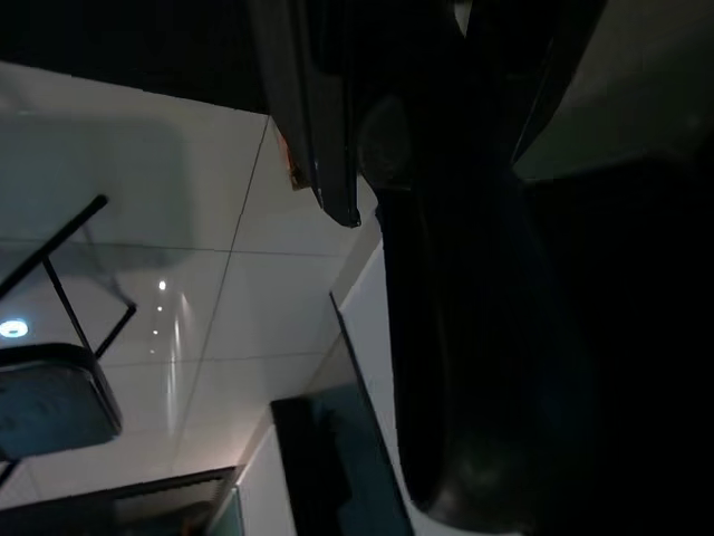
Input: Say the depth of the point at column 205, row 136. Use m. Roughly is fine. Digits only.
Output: 0.79
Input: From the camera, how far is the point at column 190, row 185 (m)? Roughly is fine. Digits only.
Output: 0.85
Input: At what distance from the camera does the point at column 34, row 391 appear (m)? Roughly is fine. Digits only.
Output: 0.64
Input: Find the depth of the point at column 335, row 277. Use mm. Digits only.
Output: 1176
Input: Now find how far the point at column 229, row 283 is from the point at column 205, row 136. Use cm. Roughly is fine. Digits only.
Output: 38
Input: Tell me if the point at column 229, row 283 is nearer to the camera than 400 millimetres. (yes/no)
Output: No
